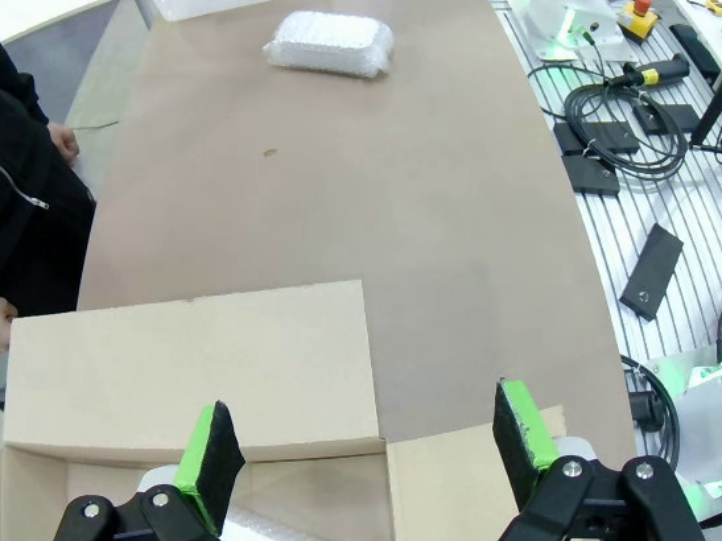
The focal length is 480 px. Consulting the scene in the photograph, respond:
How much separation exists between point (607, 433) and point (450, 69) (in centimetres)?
50.3

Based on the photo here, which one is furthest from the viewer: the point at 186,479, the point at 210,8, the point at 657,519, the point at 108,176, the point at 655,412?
the point at 210,8

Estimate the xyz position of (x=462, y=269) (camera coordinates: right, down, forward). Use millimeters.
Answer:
(106, -1, 491)

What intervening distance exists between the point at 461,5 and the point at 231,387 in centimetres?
67.9

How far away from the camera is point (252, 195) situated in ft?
1.804

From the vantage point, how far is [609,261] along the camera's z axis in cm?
63.7

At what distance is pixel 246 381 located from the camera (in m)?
0.340

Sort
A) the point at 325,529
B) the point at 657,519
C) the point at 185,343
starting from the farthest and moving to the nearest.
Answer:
the point at 325,529
the point at 185,343
the point at 657,519

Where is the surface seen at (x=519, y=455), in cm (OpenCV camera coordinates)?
(4.0, 4.6, 10.8)

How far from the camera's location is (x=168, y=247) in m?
0.529

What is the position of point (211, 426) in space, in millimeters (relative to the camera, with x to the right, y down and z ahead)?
(-40, 42, 120)

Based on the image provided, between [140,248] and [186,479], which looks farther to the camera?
[140,248]

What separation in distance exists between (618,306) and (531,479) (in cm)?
60.1

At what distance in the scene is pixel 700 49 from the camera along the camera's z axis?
826 mm

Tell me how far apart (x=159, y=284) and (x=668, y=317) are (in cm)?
68.0

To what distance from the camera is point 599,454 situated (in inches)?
15.66

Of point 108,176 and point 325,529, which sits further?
point 108,176

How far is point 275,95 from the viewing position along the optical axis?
0.620 metres

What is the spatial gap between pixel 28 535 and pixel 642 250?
0.846 meters

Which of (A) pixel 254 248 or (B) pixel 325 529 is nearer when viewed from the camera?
(B) pixel 325 529

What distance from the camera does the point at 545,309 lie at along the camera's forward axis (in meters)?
0.466

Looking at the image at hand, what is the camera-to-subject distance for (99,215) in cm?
55.9

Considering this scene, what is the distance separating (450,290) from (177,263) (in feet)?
1.002
